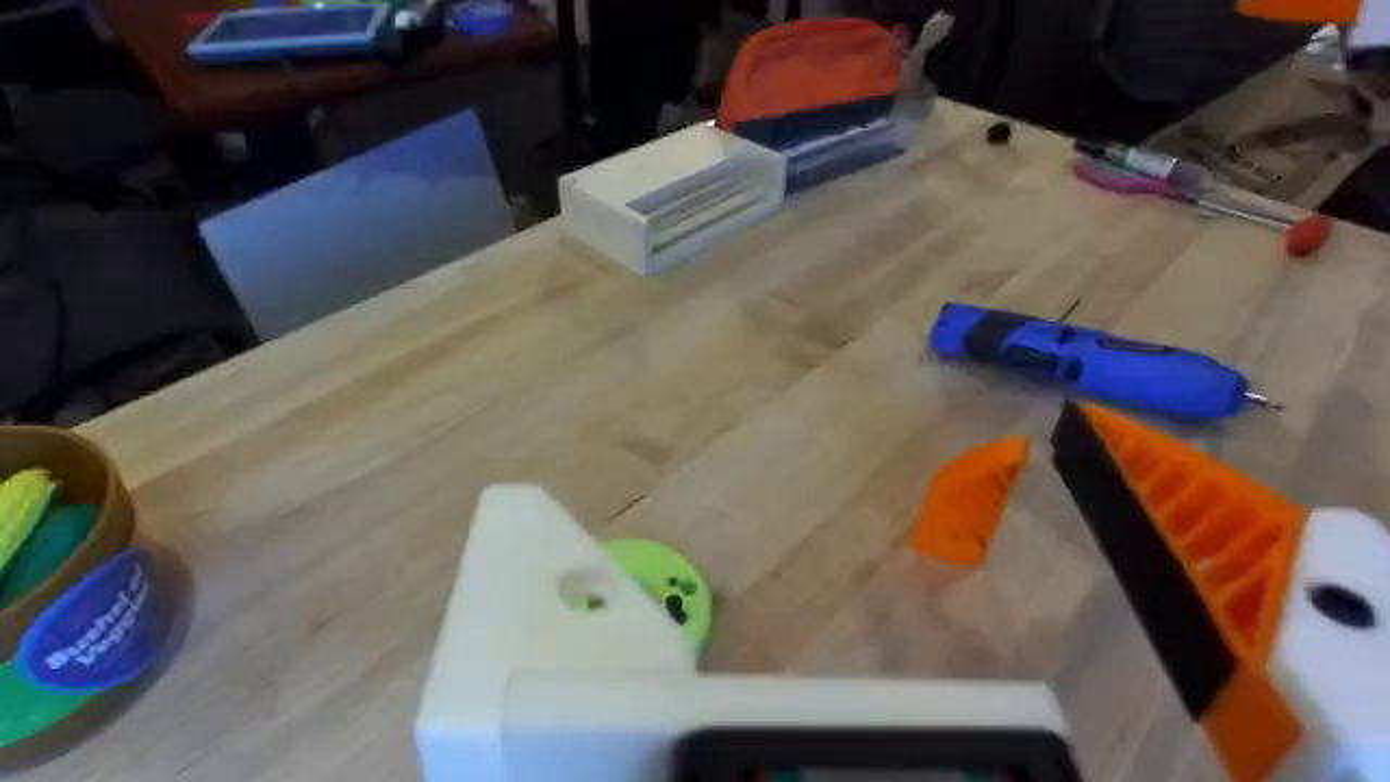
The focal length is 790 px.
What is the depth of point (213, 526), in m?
0.465
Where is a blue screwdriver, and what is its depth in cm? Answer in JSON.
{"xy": [1141, 376], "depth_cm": 52.6}
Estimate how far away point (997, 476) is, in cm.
40.4
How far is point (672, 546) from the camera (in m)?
0.457
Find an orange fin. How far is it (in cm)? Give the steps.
Position in the image: (967, 492)
Opposite edges: (932, 479), (1002, 508)
Size in the image = √((1002 - 932)² + (508 - 479)²) = 76 px
Physical size ≈ 3.8 cm
Depth = focal length × physical size / size in the image = 790 × 3.8 / 76 = 39.5 cm
